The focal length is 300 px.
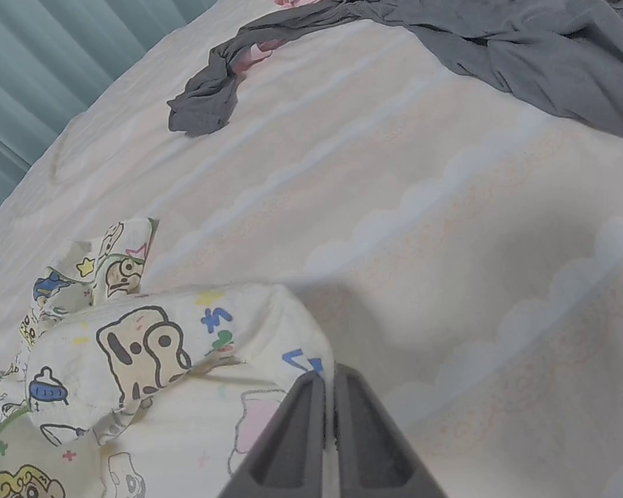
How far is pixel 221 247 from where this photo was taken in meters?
0.19

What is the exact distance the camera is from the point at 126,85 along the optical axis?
2.139 ft

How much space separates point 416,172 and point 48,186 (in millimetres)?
729

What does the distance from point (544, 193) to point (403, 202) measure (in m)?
0.07

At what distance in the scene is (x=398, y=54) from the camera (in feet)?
0.70

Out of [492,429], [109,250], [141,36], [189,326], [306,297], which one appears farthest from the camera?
[141,36]

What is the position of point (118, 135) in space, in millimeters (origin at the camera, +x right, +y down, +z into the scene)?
(-304, -171, 402)

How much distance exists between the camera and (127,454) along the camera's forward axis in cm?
12.4

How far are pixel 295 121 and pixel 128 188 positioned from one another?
0.682 ft

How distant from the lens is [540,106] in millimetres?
129

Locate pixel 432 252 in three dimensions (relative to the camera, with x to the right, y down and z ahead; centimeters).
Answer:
(5.5, 0.2, 13.1)

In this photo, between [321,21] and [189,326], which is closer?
[189,326]

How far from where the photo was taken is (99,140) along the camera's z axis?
0.44m

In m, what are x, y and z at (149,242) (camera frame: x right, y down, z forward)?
(-0.135, -0.003, 0.233)

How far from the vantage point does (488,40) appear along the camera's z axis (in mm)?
155

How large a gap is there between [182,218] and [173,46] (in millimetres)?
693

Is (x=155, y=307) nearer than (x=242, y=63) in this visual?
Yes

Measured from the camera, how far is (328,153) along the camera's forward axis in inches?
7.51

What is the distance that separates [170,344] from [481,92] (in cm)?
21.9

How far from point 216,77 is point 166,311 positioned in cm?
27.2

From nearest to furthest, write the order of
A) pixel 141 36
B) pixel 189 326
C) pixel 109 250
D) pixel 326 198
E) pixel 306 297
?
pixel 189 326 < pixel 306 297 < pixel 326 198 < pixel 109 250 < pixel 141 36

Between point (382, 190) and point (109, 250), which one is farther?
point (109, 250)

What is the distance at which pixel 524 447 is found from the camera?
8.2cm
